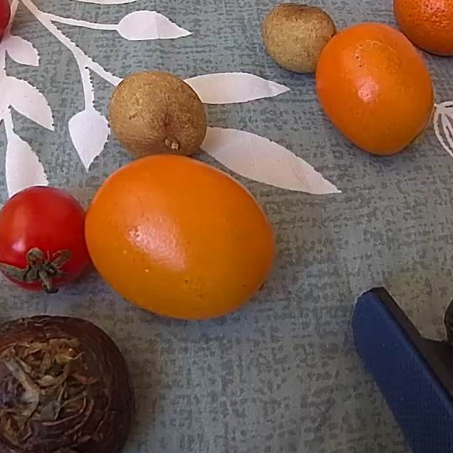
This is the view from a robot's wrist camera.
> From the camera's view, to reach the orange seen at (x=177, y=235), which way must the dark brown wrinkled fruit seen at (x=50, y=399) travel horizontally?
right
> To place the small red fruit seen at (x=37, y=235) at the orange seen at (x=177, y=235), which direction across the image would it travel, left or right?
right
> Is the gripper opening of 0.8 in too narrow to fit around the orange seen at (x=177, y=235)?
yes
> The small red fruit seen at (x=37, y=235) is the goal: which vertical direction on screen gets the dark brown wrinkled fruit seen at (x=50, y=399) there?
up
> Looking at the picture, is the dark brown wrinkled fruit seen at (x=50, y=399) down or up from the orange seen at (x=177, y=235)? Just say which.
down
